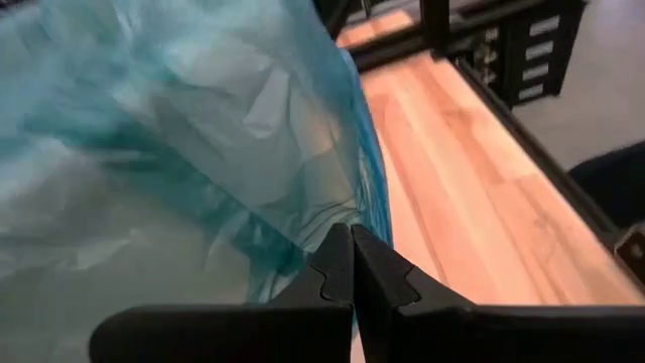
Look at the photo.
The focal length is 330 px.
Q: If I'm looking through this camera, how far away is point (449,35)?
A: About 52.6 cm
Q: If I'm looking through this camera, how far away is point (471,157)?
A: About 38.5 cm
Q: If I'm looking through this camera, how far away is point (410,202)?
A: About 37.1 cm
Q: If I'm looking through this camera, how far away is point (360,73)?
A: About 56.9 cm
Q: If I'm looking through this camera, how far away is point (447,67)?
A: About 51.1 cm
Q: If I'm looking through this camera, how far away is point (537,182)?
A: About 33.8 cm
